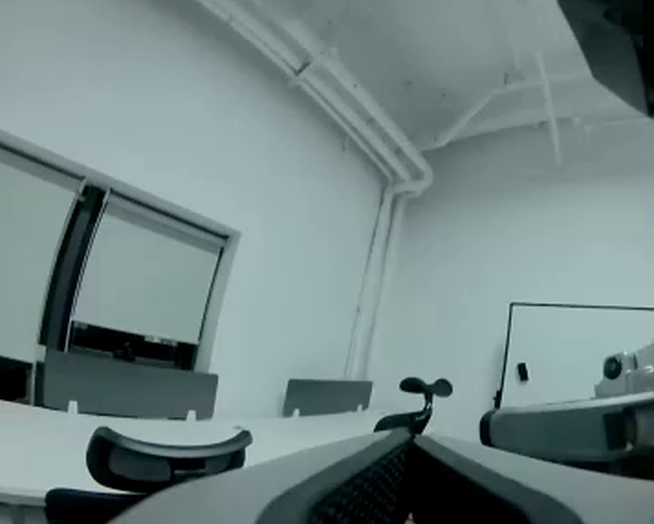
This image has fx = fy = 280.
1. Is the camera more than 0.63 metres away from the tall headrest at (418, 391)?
Yes
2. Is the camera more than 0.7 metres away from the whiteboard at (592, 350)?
Yes
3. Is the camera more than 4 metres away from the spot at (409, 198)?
No
